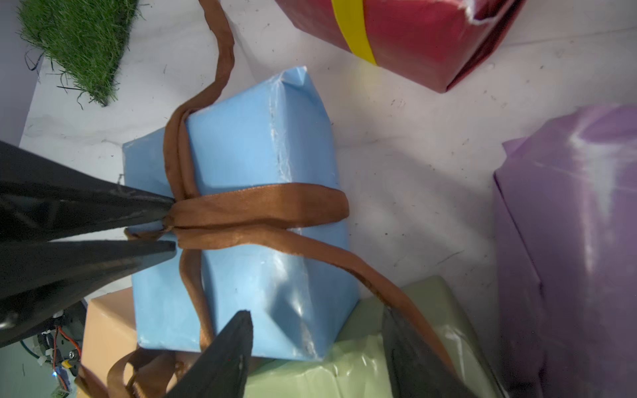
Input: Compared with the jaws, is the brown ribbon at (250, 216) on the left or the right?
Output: left
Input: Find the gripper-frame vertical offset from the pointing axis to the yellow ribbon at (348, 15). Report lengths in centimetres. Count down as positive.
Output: -11.4
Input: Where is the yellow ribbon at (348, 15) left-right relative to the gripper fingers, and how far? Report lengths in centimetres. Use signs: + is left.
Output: -1.7
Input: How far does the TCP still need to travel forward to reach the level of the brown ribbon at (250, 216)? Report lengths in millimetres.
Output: 28
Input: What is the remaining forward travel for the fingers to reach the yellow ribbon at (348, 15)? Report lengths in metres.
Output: 0.082
